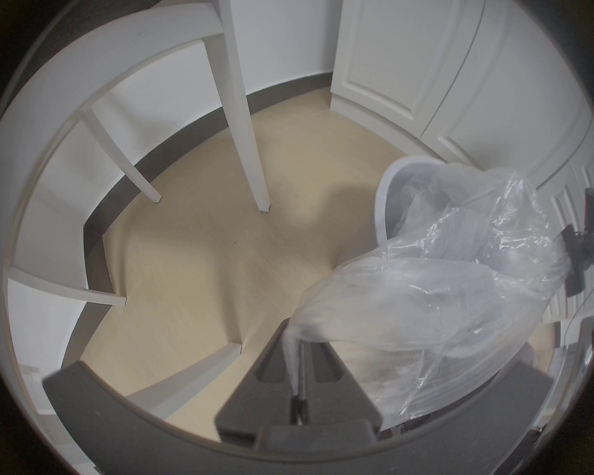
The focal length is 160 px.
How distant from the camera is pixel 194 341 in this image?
28.2cm

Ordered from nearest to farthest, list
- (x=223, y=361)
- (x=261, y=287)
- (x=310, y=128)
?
(x=223, y=361) < (x=261, y=287) < (x=310, y=128)

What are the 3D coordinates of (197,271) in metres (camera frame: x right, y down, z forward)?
(-0.234, 0.077, 0.338)

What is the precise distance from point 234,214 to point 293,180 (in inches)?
7.33

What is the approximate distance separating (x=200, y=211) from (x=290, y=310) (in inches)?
13.67

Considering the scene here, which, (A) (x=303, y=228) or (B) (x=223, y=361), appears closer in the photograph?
(B) (x=223, y=361)

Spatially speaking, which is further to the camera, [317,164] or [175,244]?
[317,164]

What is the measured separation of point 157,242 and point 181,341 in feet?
0.891

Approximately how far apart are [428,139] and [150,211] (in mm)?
940

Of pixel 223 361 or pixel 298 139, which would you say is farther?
pixel 298 139

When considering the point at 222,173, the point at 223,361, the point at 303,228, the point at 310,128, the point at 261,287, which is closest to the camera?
the point at 223,361

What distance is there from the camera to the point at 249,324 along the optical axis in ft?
0.996

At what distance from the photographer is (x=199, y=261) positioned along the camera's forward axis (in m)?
0.347

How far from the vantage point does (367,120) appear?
20.26 inches

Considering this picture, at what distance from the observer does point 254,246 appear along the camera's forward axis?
36.3cm

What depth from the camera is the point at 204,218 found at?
1.269 ft

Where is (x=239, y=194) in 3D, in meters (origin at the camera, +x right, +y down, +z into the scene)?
(-0.155, -0.119, 0.414)

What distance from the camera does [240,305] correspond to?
31.6cm

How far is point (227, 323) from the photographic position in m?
0.302

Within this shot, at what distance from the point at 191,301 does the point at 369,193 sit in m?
0.541

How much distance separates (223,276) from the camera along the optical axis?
13.27 inches

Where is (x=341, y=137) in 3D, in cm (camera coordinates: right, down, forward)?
(16.5, -37.2, 51.6)

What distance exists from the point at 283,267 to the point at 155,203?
46.7 cm
